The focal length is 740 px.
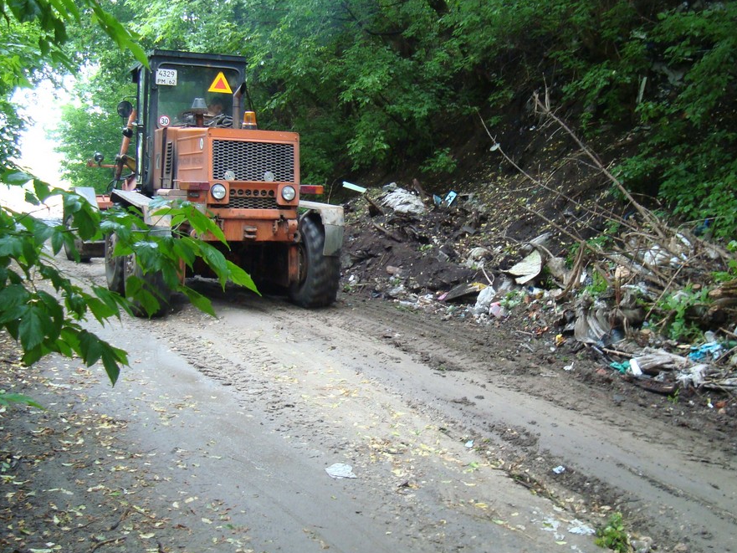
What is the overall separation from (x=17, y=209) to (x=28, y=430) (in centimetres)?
296

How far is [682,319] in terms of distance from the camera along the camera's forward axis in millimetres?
7697

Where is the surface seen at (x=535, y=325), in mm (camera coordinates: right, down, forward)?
(2033, 589, 8979)

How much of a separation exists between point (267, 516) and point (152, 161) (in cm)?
723

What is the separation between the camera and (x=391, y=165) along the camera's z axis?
17355mm

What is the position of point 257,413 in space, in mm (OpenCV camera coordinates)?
(-848, 1045, 5647)

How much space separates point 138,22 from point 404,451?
54.6ft

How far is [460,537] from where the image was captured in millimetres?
3958

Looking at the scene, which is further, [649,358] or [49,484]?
[649,358]

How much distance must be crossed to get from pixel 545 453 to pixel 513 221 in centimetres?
751

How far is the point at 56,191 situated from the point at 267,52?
13178 mm

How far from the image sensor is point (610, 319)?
8.18 m

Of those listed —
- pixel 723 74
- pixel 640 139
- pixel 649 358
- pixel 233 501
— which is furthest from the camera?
pixel 640 139

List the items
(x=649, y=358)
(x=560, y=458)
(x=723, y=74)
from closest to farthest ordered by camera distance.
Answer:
1. (x=560, y=458)
2. (x=649, y=358)
3. (x=723, y=74)

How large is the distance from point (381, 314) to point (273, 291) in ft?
6.95

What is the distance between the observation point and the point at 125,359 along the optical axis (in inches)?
92.9

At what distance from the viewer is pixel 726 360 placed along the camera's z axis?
7.11 m

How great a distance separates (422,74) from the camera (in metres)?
15.5

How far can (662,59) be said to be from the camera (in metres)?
12.1

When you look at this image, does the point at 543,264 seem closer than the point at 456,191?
Yes

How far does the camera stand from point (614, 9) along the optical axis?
12.3m

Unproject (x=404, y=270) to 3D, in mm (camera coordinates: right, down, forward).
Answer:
(579, -94, 11910)
